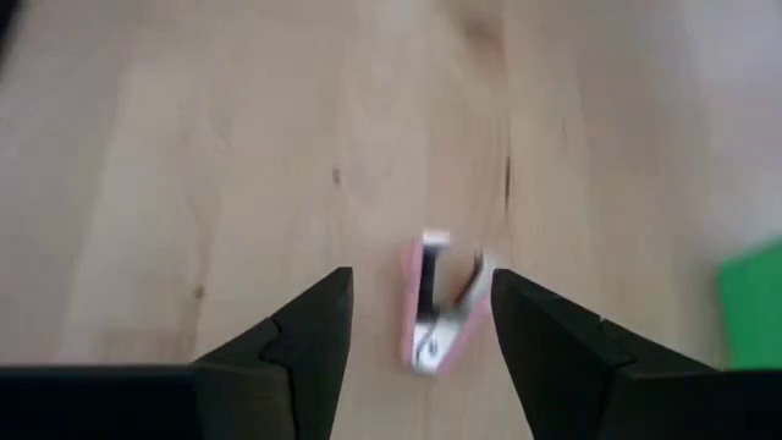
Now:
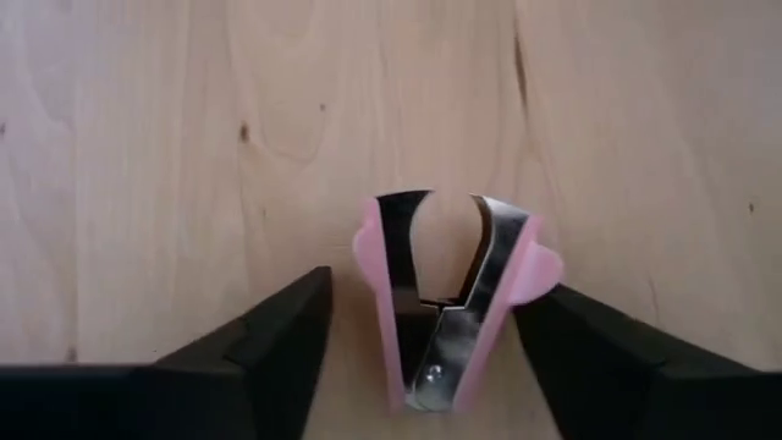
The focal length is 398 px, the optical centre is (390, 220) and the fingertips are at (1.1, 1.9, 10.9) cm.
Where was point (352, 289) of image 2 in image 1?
[391, 282]
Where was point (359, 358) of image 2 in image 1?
[386, 328]
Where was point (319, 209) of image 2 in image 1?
[376, 236]
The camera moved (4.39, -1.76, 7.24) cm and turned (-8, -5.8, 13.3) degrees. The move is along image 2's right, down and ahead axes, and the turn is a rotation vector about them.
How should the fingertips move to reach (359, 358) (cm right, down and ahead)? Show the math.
Match in image 1: (386, 328)
Lens distortion: small
Corrected for the turn = (386, 328) rotated by (8, 5.8, -13.3) degrees = (444, 265)
Parallax in y = 265 - 358 = -93 px
Pixels from centre = 265 - 220 = 45 px
Depth = (focal length × move down - pixels from centre × move ahead) / parallax = (398 × (-1.76) - 45 × 7.24) / (-93) = (-700.48 - 325.8) / (-93) = -1026.28 / (-93) = 11.0 cm
Right of the camera = (x - centre x) × depth / focal length = (359 - 390) × 11.0 / 398 = -0.9 cm
Down from the camera = (y - centre y) × depth / focal length = (358 - 220) × 11.0 / 398 = 3.8 cm
Offset = (right, down, depth) - fingertips = (-0.9, 3.8, 11.0) - (1.1, 1.9, 10.9) = (-2.0, 1.9, 0.1) cm
Between the fingers? no
